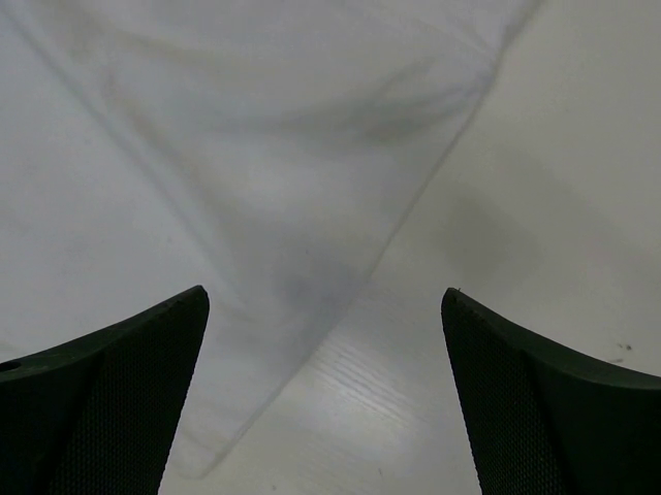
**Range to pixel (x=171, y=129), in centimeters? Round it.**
20 cm.

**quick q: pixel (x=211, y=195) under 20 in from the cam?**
yes

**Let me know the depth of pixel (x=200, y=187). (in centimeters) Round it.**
Pixel (x=200, y=187) sits about 21 cm away.

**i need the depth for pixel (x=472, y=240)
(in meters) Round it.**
Pixel (x=472, y=240) sits about 0.23 m away.

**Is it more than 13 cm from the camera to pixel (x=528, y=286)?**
yes

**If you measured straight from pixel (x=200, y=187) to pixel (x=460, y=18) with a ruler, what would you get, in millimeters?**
Best guess: 154 mm.

